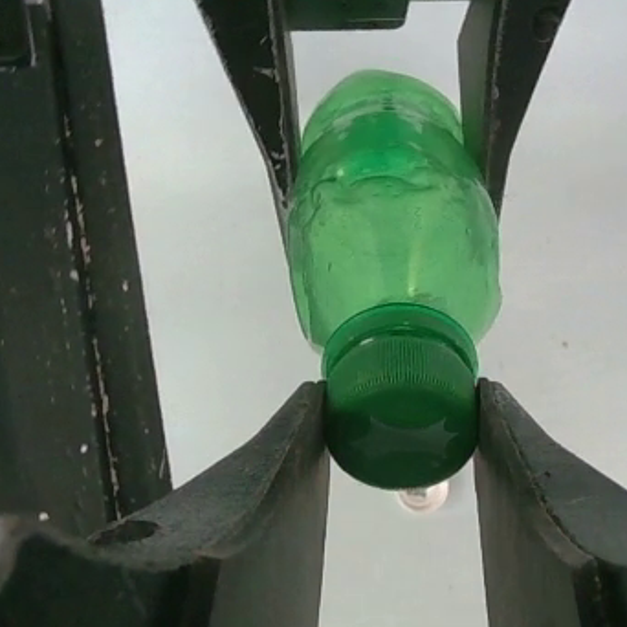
(1) Tell me the width of the green bottle at pixel (x=393, y=219) in the real world.
a. 7.6 centimeters b. 5.1 centimeters
Solution: b
(2) I want the one farther from the camera, the green bottle at pixel (x=393, y=219) or the green cap at pixel (x=396, y=363).
a. the green bottle b. the green cap
Solution: a
